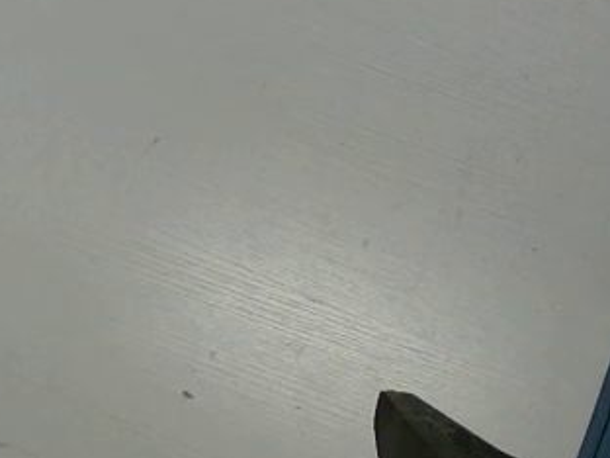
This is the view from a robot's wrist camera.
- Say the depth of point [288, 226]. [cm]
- about 51 cm
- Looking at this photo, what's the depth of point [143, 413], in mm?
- about 466 mm
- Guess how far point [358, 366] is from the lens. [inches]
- about 19 in
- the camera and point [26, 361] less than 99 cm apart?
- yes
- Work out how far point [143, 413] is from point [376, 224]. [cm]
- about 20 cm
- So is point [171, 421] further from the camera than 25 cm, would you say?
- yes
